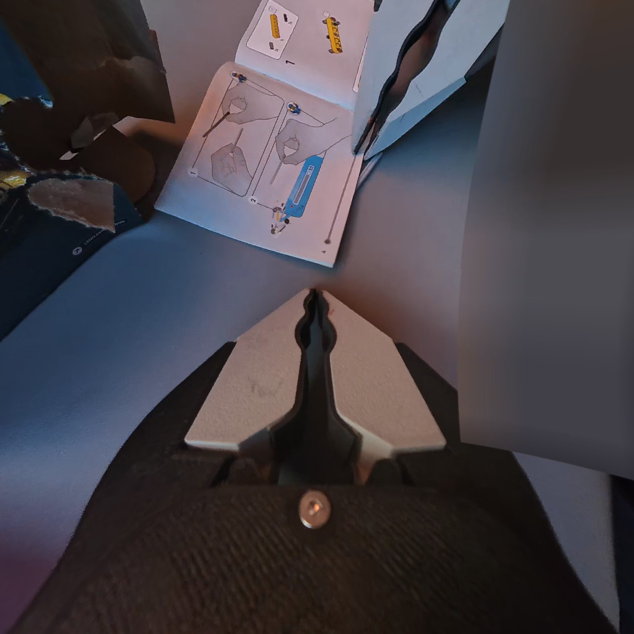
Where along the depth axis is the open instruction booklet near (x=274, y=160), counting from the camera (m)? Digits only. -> 0.171
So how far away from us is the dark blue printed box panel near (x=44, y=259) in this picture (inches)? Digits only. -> 4.5
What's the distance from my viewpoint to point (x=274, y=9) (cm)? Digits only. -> 20.1
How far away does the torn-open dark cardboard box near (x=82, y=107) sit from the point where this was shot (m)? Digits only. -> 0.131
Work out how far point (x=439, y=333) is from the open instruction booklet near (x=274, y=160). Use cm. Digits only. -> 14.7
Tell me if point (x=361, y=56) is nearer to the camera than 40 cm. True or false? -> True
